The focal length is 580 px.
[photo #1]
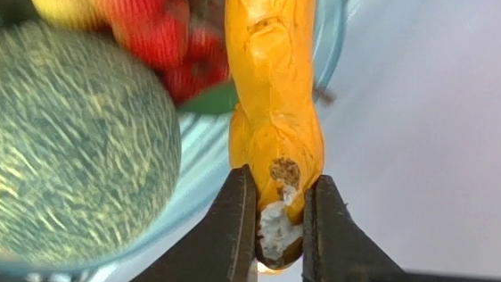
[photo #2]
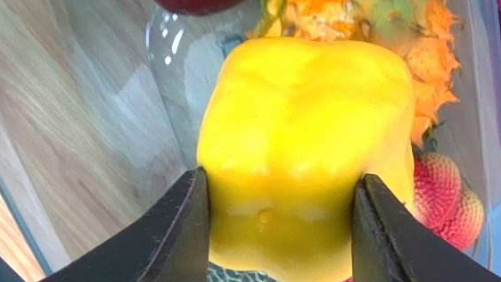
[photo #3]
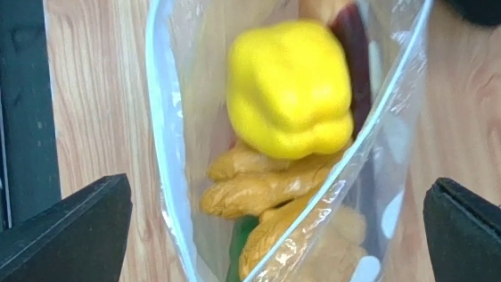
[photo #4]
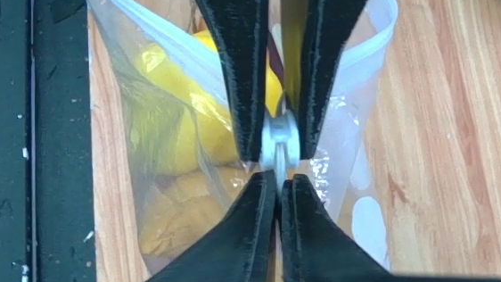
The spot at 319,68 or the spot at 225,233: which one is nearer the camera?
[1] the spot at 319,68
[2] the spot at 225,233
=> 2
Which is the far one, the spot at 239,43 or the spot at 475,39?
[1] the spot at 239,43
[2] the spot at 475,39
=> 2
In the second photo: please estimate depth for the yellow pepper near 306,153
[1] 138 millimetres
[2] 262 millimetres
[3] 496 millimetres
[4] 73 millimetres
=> 1
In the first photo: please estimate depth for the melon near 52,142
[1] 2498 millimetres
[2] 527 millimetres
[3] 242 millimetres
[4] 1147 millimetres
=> 3
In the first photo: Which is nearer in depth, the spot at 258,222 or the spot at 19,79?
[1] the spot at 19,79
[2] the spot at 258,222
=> 2
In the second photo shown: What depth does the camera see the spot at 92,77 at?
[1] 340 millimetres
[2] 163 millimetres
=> 1
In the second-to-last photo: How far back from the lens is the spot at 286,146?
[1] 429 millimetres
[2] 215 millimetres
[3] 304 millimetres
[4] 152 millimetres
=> 3
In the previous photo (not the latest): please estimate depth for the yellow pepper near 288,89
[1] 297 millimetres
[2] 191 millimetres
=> 1
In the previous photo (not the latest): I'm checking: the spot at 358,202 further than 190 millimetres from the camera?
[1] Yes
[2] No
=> 1
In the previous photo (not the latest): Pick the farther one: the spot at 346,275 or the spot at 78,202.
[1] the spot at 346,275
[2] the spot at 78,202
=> 1
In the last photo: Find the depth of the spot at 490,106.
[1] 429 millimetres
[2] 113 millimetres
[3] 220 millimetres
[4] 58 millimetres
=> 1
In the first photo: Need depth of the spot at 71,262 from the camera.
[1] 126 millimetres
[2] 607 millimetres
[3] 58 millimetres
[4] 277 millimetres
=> 4
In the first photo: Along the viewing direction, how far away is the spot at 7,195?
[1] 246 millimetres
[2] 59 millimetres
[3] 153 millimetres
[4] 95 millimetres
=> 1
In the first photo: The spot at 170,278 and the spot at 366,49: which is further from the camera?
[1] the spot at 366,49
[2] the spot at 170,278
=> 1
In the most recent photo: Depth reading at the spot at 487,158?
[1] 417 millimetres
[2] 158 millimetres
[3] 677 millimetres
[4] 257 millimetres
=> 1
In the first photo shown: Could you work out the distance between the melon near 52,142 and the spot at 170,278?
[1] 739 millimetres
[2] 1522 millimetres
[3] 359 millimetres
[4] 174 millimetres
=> 4
